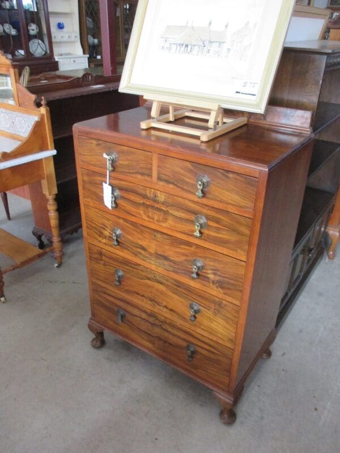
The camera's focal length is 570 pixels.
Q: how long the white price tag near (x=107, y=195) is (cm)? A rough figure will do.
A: 9
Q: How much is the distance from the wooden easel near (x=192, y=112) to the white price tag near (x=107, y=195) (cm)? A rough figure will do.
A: 40
